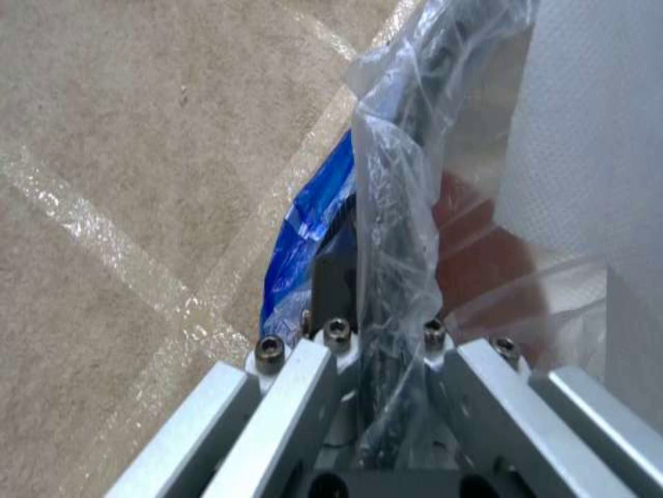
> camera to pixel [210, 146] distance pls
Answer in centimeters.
54.9 cm
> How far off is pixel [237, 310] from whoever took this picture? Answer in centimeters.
45.6 cm
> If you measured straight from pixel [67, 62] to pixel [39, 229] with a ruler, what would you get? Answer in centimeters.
23.9 cm
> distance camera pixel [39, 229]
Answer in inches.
16.9 in
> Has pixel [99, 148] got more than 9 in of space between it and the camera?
yes
